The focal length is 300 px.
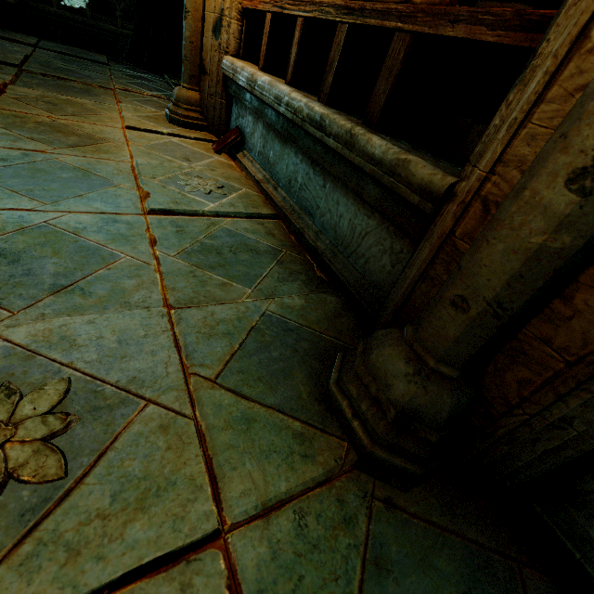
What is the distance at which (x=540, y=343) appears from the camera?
859mm

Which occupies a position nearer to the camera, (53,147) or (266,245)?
(266,245)

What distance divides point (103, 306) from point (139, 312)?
171 mm

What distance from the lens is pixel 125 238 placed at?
5.58ft

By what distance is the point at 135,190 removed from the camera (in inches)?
84.7

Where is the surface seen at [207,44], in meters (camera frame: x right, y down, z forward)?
(-0.95, -2.69, 3.15)

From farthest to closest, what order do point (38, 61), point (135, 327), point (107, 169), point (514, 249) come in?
1. point (38, 61)
2. point (107, 169)
3. point (135, 327)
4. point (514, 249)

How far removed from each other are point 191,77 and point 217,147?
91 cm

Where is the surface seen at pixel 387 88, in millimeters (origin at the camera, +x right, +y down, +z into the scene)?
(473, -1089, 1553)

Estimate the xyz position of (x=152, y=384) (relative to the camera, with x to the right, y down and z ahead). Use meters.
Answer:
(-0.51, 0.31, 1.05)

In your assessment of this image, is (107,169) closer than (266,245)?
No

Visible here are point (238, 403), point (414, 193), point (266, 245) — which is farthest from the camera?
point (266, 245)

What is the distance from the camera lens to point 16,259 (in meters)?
1.36

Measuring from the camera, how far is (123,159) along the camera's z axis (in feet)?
8.21

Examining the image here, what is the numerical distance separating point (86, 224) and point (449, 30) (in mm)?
2019

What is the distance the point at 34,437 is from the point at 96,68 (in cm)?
634

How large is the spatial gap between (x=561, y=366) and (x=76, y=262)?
1948 mm

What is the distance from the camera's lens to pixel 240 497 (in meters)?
0.87

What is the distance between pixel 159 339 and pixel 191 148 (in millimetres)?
2690

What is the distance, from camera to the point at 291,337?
4.67ft

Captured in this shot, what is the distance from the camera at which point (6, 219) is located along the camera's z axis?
1.54 metres

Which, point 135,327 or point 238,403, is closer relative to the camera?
point 238,403

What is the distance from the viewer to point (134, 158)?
257 cm
